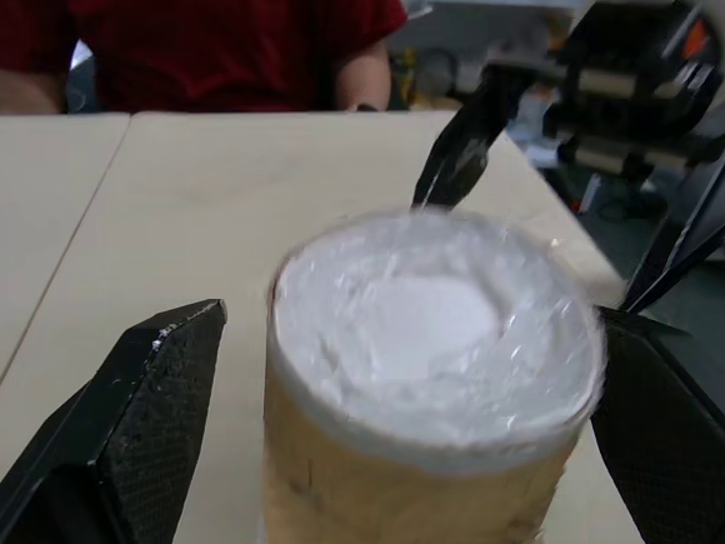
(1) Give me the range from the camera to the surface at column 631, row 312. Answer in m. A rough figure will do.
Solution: 0.12
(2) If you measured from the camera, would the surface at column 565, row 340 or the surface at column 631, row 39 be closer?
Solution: surface at column 565, row 340
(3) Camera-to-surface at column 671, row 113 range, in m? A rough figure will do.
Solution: 0.17
